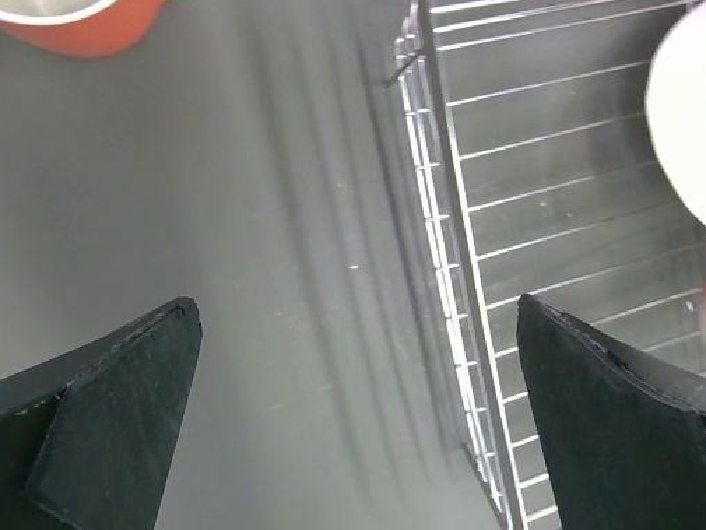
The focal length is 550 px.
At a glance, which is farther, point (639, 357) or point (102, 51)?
point (102, 51)

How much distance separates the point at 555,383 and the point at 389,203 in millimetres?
215

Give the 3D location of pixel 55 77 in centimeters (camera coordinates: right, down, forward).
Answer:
(-15.3, -9.6, 27.3)

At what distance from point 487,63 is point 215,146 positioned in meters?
0.169

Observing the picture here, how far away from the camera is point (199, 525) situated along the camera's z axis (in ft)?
1.071

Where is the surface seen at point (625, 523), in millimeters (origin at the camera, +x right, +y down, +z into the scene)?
(44, 42, 90)

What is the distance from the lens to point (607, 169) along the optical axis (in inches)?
14.01

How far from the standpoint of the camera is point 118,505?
4.05 inches

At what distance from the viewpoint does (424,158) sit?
0.325 metres

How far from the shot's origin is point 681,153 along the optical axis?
0.948 feet

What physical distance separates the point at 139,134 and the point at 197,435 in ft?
0.565

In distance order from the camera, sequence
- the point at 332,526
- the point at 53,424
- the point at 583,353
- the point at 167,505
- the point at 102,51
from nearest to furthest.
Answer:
the point at 53,424
the point at 583,353
the point at 102,51
the point at 167,505
the point at 332,526

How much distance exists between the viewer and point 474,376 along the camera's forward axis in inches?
13.95

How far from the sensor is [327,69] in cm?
30.4

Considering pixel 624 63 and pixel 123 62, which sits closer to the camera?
pixel 123 62

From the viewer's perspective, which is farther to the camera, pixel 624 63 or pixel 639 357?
pixel 624 63

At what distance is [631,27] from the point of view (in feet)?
1.133

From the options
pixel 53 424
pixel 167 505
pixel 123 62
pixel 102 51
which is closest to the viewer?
pixel 53 424

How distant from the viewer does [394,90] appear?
0.315m

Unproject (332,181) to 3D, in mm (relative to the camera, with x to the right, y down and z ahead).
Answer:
(-12, -49, 314)

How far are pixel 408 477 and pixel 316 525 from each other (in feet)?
0.211

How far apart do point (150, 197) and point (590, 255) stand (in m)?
0.278

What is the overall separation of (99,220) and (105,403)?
217mm
